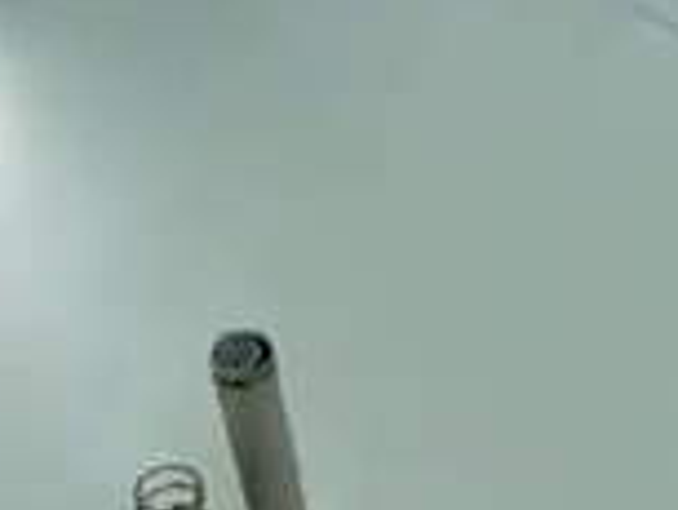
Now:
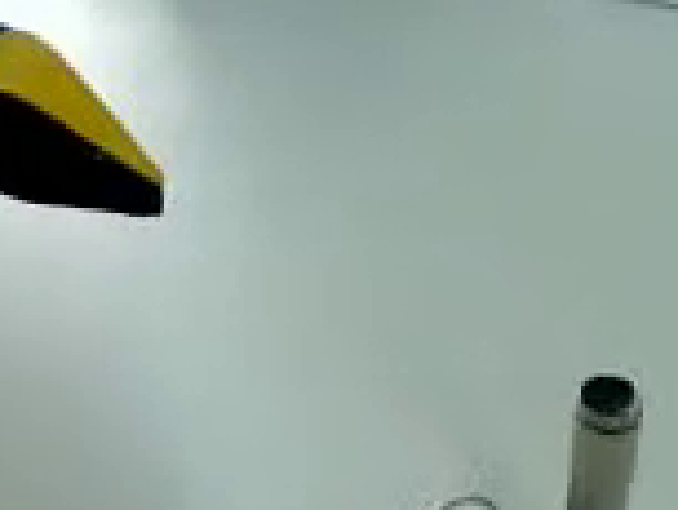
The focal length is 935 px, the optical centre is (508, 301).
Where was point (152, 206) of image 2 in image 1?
out of view
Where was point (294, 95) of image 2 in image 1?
[79, 94]
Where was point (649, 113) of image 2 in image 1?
[419, 80]
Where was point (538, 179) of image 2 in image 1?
[296, 155]
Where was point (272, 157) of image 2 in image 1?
[50, 157]
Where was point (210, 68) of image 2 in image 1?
[6, 76]
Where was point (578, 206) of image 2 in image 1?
[332, 177]
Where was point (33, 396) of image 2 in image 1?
out of view
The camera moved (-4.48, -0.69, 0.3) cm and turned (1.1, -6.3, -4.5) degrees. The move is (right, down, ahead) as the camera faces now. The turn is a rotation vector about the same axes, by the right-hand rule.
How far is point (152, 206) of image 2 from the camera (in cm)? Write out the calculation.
Match in image 1: out of view, so can't triangulate
Depth ≈ 15.9 cm
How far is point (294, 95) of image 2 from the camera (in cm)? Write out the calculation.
Match in image 1: (79, 94)
Lens distortion: too large to triangulate
Depth ≈ 37.6 cm
